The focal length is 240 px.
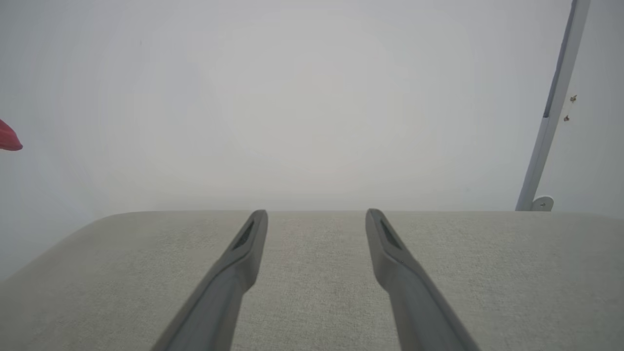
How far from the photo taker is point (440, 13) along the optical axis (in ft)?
1.26

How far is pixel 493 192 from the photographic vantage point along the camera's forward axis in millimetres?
505

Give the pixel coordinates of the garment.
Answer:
(7, 138)

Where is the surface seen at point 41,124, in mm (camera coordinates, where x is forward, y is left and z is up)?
(636, 749, 140)

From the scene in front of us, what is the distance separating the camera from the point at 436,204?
21.36 inches

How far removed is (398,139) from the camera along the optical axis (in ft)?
1.62

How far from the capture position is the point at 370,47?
425mm

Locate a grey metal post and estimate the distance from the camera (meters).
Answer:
(556,107), 0.448 meters

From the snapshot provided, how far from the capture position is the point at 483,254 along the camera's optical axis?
11.37 inches

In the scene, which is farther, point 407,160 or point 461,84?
point 407,160

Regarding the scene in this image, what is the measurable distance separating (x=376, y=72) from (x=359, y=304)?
38.2cm

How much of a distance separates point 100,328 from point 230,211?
0.26 m

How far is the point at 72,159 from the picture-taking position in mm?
678

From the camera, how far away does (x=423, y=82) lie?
43.6cm

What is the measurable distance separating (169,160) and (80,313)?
1.281ft

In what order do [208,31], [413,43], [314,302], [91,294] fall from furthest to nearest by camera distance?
[208,31] > [413,43] > [91,294] > [314,302]

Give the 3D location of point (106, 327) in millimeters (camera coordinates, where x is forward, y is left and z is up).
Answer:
(274, 242, -183)

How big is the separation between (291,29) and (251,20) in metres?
0.07

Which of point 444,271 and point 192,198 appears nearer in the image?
point 444,271
